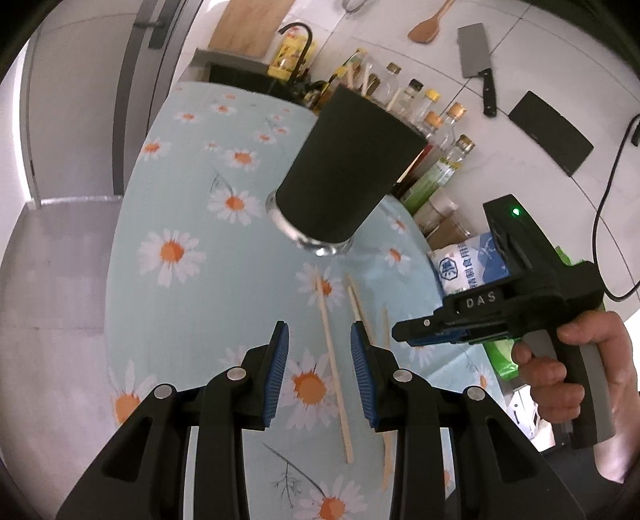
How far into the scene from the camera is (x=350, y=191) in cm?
22.3

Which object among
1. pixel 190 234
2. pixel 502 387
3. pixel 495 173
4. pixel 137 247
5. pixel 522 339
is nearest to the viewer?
pixel 522 339

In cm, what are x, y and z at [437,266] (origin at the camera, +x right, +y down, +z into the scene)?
(19.3, -0.2, 38.3)

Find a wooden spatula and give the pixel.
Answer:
[427, 28]

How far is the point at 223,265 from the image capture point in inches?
8.06

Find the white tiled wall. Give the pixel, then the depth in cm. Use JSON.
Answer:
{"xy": [520, 176], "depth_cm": 32.1}

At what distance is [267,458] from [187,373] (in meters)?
0.079

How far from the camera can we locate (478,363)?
0.305 metres

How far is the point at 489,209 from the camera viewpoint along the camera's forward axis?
0.161 metres

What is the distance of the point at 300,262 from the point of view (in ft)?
0.828

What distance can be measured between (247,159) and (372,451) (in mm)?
381

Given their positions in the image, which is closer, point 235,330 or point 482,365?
point 235,330

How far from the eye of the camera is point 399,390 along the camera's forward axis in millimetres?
71

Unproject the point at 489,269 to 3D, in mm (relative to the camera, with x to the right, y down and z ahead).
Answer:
(277, 3, 341)

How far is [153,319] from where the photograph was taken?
14.6 cm

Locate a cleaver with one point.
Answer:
(477, 66)

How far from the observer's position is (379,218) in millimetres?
400

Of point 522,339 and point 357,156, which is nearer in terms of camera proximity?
point 522,339

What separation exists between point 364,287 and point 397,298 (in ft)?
0.174

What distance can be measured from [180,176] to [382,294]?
0.913 ft
